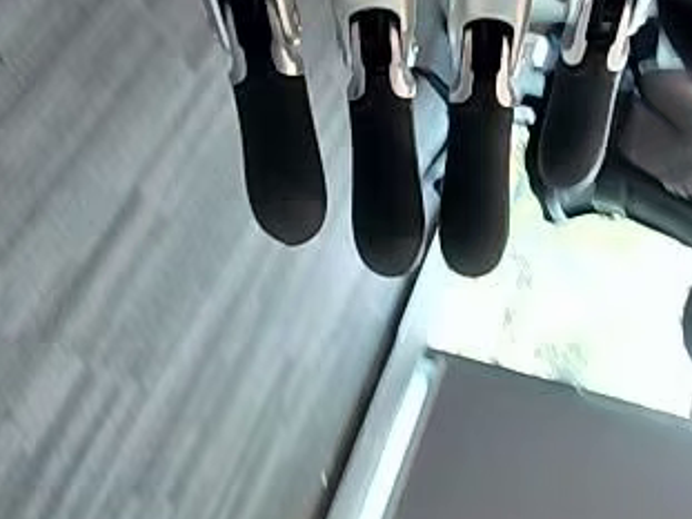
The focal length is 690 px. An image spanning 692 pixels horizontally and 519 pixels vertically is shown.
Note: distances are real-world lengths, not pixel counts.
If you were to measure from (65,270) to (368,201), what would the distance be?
3.110ft

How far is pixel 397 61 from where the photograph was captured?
0.14m

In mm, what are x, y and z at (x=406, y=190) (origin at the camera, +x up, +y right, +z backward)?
(13, 12, -133)

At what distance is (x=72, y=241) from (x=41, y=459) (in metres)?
0.30

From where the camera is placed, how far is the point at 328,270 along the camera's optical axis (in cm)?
157.4

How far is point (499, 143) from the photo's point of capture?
12.8cm

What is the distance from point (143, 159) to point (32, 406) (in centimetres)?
35.6

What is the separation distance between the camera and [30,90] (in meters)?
0.90

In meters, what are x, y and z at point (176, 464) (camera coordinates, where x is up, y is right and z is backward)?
(-0.342, -0.274, -1.289)

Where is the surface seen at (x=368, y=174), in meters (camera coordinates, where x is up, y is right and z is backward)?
(0.016, 0.004, -0.133)

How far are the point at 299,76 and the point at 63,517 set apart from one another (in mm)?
1113

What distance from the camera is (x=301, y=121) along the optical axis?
0.452ft

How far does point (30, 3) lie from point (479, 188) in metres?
0.88

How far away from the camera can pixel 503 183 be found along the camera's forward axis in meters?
0.13

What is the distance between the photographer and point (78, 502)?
3.690 ft

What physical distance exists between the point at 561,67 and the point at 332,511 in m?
1.82

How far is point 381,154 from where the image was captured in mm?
133

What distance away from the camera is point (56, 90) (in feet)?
3.04
